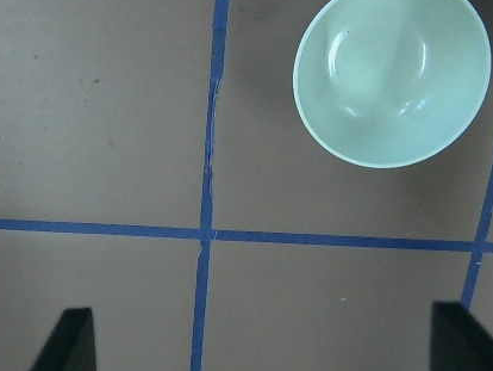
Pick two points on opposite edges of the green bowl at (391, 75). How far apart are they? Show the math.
True size ≈ 13.6 cm
Edge pixels: (300, 116), (483, 25)
Apparent size = sqrt((483 - 300)^2 + (116 - 25)^2) = 204 px
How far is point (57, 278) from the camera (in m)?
0.49
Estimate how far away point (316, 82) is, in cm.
41.8
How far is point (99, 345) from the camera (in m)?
0.51
